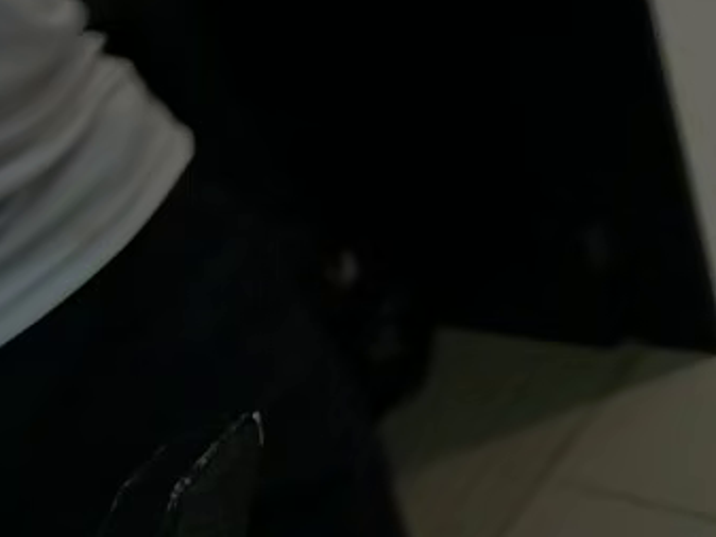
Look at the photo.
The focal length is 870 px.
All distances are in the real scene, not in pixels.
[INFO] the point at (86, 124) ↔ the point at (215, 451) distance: 29.6cm
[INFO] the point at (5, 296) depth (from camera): 33.5cm
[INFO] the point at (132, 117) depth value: 39.4cm
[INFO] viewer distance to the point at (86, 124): 36.7cm
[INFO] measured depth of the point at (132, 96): 40.4cm
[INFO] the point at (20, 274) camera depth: 34.0cm
